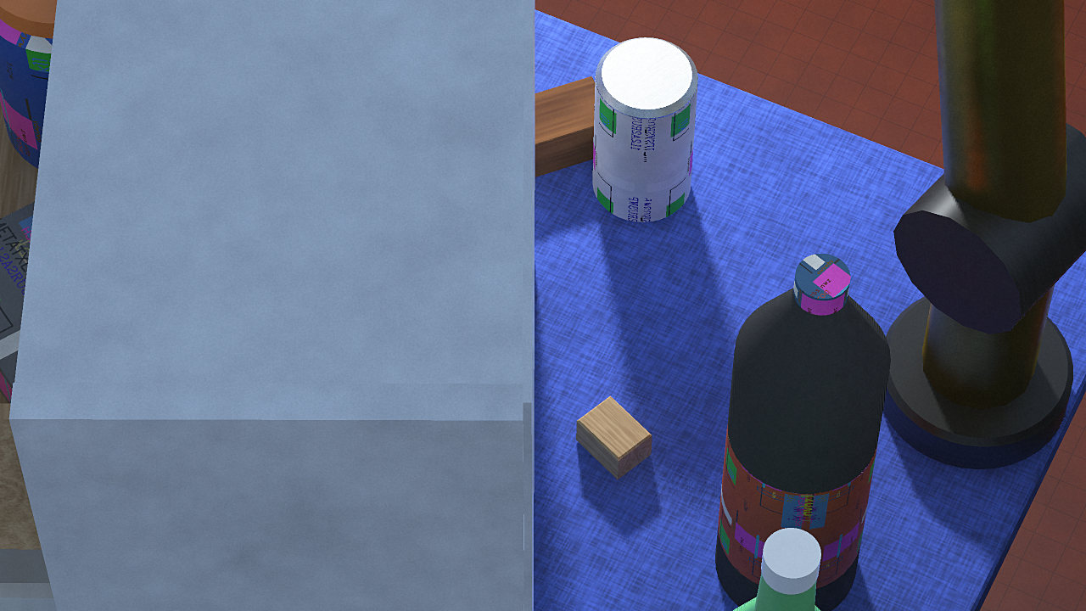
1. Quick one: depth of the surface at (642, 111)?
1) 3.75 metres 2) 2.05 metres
2) 2.05 metres
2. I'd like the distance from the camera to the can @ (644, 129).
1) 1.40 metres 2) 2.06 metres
2) 2.06 metres
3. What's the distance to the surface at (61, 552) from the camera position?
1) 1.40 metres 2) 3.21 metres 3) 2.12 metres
1) 1.40 metres
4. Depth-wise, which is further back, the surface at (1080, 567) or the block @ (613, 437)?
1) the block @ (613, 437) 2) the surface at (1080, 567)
2) the surface at (1080, 567)
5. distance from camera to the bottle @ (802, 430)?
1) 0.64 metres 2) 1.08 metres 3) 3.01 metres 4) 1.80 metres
4) 1.80 metres
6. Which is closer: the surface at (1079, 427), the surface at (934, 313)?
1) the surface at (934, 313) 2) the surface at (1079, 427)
1) the surface at (934, 313)
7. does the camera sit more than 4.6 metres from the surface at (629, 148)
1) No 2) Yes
1) No
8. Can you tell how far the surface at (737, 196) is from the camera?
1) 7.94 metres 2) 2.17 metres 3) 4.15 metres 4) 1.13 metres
2) 2.17 metres
